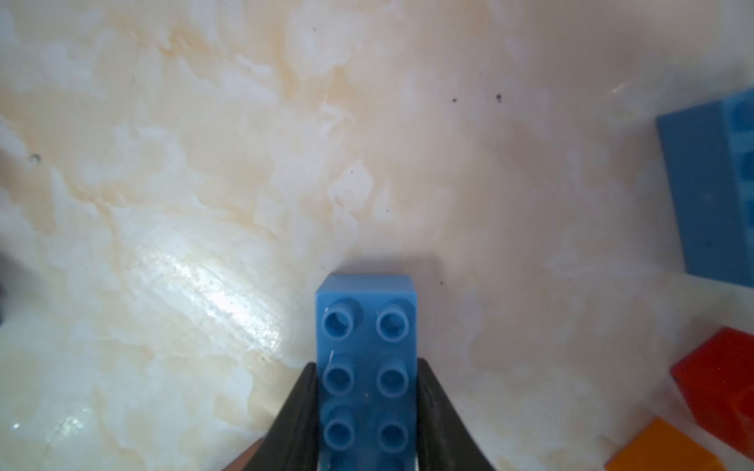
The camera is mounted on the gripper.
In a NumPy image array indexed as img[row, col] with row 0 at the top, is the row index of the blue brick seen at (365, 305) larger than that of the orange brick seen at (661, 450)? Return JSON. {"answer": "no"}
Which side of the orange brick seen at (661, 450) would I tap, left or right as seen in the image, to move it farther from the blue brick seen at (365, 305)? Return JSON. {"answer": "left"}
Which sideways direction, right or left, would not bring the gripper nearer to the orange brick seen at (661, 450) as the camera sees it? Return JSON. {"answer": "left"}
